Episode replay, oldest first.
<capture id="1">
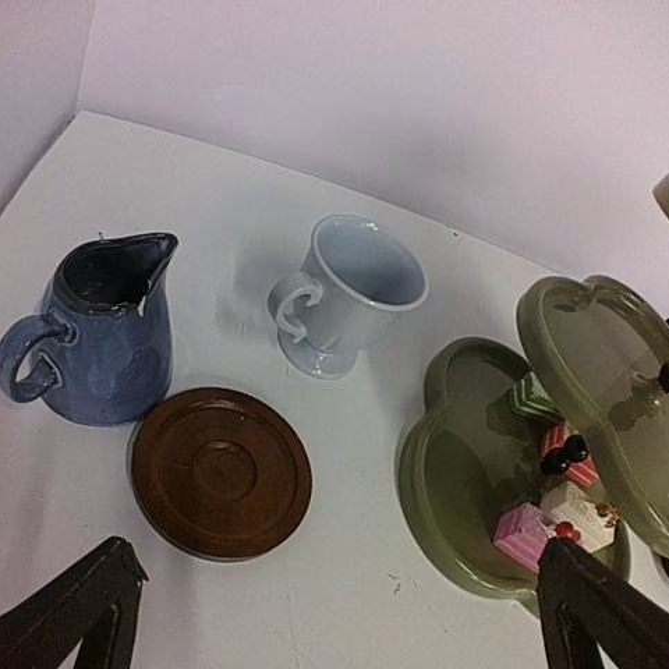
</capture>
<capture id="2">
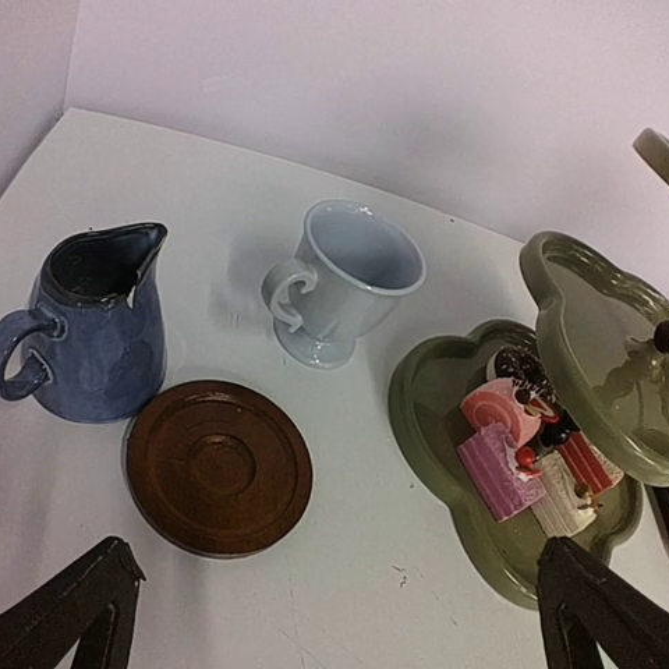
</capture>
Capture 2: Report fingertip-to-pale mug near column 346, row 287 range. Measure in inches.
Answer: 7.8
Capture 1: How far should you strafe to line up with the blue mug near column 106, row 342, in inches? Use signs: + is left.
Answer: 4.7
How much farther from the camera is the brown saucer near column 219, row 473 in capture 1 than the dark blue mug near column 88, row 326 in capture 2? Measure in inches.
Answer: 2.3
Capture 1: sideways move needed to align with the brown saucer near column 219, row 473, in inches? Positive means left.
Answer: 2.9
